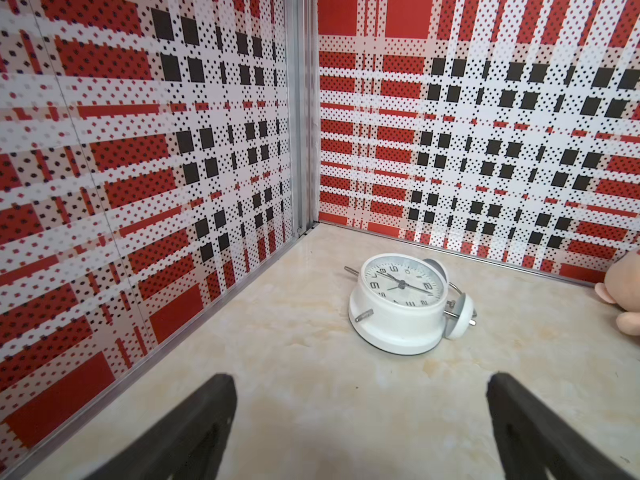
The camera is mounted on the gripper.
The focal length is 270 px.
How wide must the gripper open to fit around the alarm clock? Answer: 13.1 centimetres
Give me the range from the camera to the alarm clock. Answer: 26.5 centimetres
